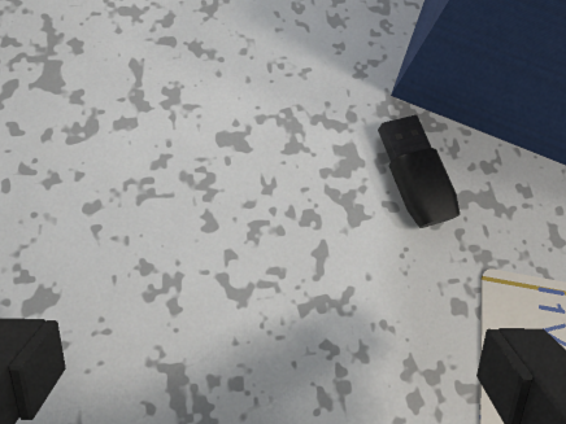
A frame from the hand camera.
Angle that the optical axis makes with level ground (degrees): 70
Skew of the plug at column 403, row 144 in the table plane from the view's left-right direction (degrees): 72
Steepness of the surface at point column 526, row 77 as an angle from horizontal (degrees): 90
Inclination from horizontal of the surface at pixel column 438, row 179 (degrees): 2
